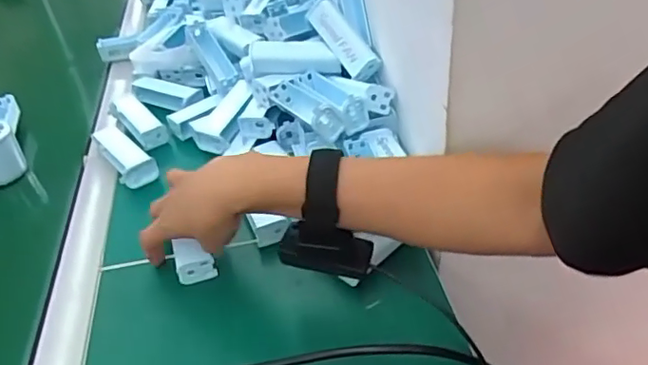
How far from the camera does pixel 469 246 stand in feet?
1.281

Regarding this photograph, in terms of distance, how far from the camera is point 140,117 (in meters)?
0.702

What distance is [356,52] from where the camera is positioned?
61.5 cm

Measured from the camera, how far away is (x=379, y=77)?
0.633 m

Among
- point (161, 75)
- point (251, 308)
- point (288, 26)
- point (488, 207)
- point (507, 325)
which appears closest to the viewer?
point (488, 207)

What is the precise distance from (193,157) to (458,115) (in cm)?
38.2

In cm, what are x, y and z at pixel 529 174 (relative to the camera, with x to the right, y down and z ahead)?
(13.8, -0.5, 37.4)

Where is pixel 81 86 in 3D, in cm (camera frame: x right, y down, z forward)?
(-87.6, -34.8, 201.6)

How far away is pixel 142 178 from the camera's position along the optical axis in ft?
2.034

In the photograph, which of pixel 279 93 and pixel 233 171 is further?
pixel 279 93

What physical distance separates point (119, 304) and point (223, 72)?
35.1 centimetres

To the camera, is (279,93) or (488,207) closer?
(488,207)

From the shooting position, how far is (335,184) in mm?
407

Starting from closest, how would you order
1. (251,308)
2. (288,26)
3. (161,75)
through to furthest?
1. (251,308)
2. (288,26)
3. (161,75)

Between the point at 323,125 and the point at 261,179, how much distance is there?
0.149 metres

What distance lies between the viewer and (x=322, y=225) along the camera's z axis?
15.97 inches

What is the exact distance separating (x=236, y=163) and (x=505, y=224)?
0.198 metres

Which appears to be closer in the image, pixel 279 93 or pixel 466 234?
pixel 466 234

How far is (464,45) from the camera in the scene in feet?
1.289

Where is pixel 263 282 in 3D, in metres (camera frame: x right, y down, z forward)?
(-0.057, 0.094, 0.526)

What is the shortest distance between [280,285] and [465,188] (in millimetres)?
219

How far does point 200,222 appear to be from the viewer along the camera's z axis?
0.420 meters

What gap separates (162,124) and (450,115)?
39.3cm
